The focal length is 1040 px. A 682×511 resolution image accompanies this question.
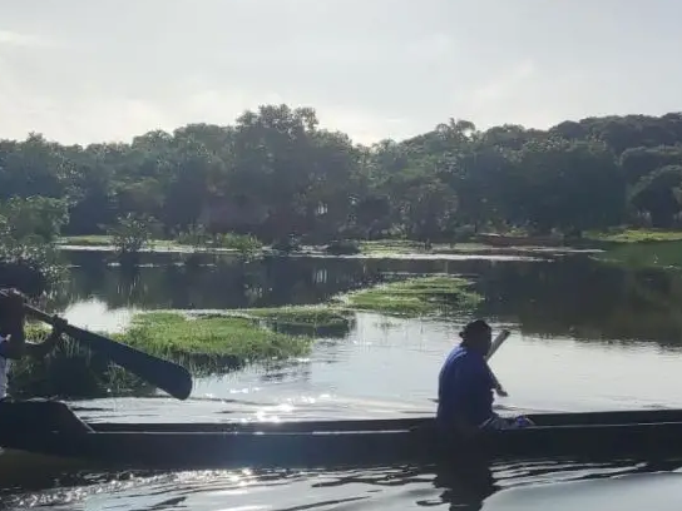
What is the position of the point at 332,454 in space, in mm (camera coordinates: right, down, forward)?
(-82, 1857, 9705)

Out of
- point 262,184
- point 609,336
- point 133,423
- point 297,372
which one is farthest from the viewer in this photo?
point 262,184

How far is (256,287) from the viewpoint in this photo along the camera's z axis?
3515 centimetres

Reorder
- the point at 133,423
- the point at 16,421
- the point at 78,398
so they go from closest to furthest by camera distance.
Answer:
1. the point at 16,421
2. the point at 133,423
3. the point at 78,398

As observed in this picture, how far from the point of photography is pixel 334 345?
1997 centimetres

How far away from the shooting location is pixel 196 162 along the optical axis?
74728 millimetres

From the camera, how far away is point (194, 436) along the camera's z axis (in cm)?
939

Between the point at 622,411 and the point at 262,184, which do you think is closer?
the point at 622,411

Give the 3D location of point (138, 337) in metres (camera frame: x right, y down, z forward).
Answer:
(-3.46, 1.40, 17.60)

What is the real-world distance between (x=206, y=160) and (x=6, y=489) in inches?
2627

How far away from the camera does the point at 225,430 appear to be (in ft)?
32.6

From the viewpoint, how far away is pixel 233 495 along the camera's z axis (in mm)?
8825

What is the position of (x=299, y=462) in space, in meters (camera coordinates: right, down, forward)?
(-0.40, 1.93, 9.64)

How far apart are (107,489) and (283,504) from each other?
1.59m

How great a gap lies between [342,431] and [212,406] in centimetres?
360

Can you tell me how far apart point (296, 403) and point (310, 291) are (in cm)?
1973

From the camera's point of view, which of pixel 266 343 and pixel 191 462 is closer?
pixel 191 462

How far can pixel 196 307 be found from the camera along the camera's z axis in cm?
2690

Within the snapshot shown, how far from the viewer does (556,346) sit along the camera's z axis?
20803mm

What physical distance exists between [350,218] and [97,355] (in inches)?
2587

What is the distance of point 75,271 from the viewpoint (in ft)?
136

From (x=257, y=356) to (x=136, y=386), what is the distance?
3630 mm

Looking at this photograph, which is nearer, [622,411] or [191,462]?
[191,462]
